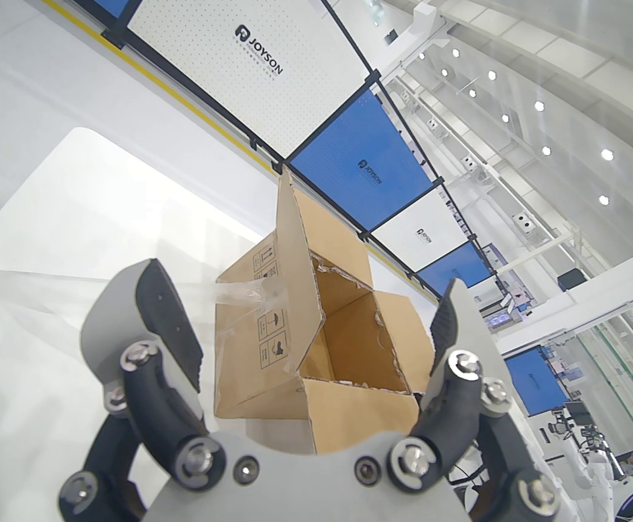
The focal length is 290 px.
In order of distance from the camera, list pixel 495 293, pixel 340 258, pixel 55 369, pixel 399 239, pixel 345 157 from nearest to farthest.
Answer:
pixel 55 369, pixel 340 258, pixel 345 157, pixel 399 239, pixel 495 293

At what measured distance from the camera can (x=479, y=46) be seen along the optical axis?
215.23 inches

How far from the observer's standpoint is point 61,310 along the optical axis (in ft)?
1.007

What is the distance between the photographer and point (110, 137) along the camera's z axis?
4.571 feet

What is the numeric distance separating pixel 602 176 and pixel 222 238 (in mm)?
6680

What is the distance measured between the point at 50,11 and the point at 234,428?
2534 millimetres

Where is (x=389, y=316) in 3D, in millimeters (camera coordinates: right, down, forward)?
(156, 119, 618)

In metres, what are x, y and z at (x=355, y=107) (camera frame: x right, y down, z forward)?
(0.339, -1.340, 2.537)

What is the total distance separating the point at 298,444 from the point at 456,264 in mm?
4571

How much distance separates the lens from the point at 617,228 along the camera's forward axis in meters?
4.888

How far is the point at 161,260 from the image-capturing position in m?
0.454

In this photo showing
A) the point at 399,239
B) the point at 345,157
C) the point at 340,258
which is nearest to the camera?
the point at 340,258

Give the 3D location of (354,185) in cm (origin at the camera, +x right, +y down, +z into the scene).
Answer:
(40.8, -81.6, 315.0)

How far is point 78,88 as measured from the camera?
1396mm

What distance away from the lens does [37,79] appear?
48.20 inches

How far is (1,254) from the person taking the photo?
28.7 cm

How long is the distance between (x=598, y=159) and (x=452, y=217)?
3281mm

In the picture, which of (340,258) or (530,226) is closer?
(340,258)

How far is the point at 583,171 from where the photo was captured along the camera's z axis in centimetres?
503.8

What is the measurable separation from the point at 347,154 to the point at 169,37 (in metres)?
1.704

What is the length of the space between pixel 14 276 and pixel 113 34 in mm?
2412

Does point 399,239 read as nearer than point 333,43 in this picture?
No
